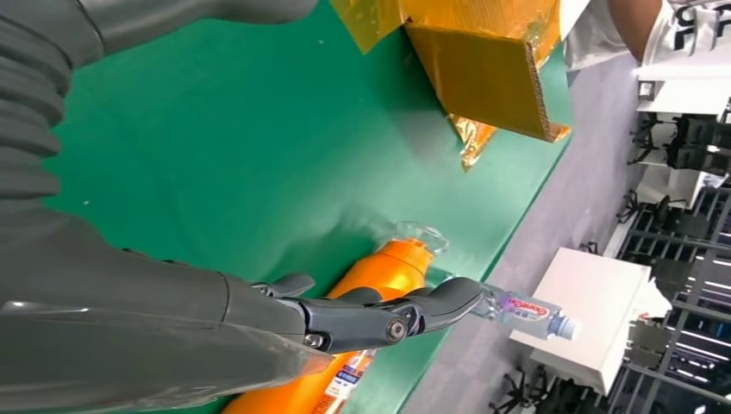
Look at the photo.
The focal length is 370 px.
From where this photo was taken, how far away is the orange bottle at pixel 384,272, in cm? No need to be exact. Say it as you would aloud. Thirty-five centimetres.
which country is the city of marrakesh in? morocco
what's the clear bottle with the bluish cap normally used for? it's normally used for holding drinking water.
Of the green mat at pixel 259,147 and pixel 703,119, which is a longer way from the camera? Pixel 703,119.
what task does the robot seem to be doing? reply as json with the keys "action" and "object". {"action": "grasping", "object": "orange bottle"}
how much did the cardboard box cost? can't tell from the photo
